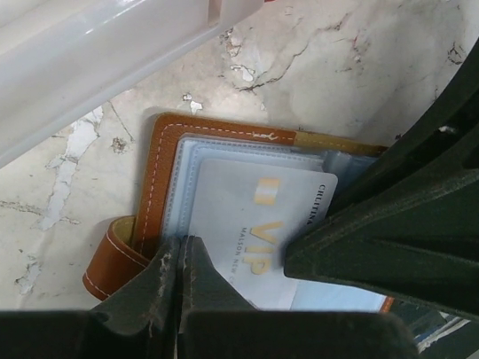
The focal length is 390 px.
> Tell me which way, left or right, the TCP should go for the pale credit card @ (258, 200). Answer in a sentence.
In this image, the pale credit card @ (258, 200) sits on the gripper's right.
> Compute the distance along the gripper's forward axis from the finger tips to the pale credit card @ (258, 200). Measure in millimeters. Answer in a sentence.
The remaining forward travel before the fingers are even with the pale credit card @ (258, 200) is 14 mm.
